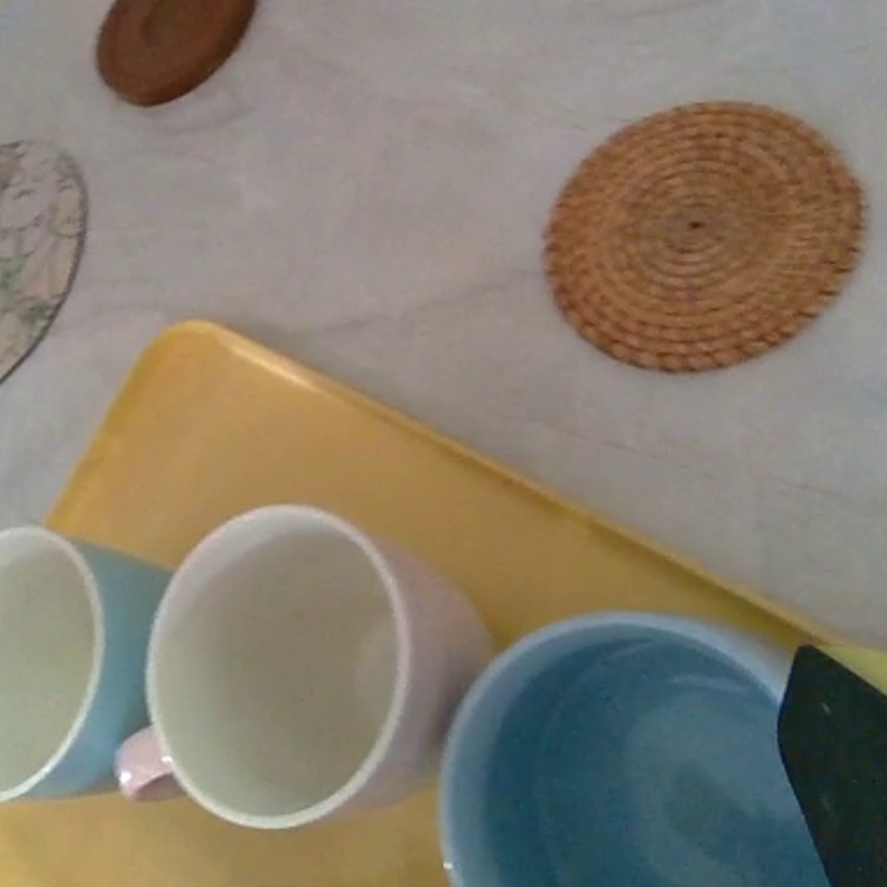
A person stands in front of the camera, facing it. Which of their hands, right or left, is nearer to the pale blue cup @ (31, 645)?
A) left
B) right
B) right
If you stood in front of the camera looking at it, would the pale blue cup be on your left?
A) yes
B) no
B) no
